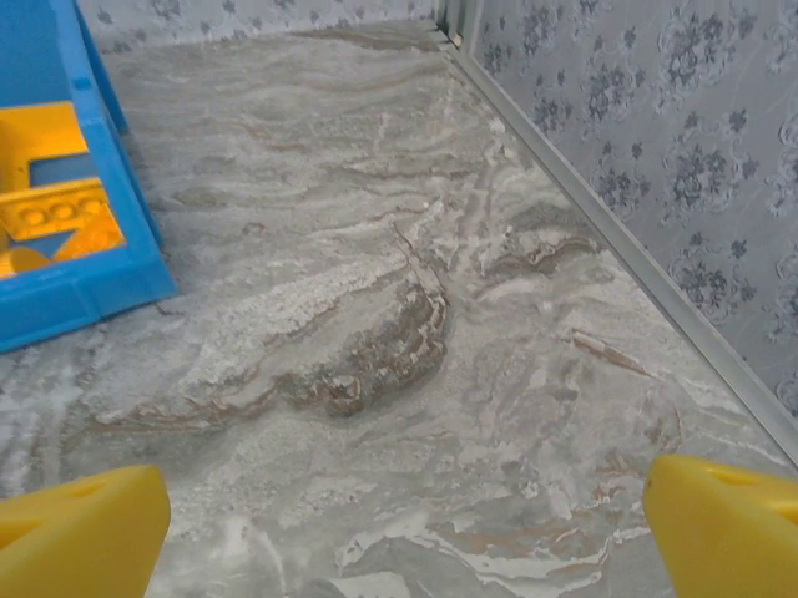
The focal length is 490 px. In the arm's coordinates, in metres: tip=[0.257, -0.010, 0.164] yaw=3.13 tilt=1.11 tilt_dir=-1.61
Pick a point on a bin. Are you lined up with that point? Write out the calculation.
Bin: at (89, 292)
Spot straight below the gripper: (388, 592)
Error right in the picture ≈ -0.148 m
Error up in the picture ≈ 0.120 m
Picture right, in the arm's axes = (cos(yaw), sin(yaw)) = (cos(3.13), sin(3.13)) = (-1.000, 0.012)
Picture up, in the arm's axes = (-sin(yaw), cos(yaw)) = (-0.012, -1.000)
Move = error right × picture right + error up × picture up = -0.148 × (-1.000, 0.012) + 0.120 × (-0.012, -1.000) = (0.147, -0.122) m
New position = tip + move = (0.257, -0.010) + (0.147, -0.122) = (0.404, -0.132) m
Distance to move = √(0.147² + (-0.122)²) = 0.191 m
Lined up (within 0.02 m)? 0.191 ≥ 0.02, so no
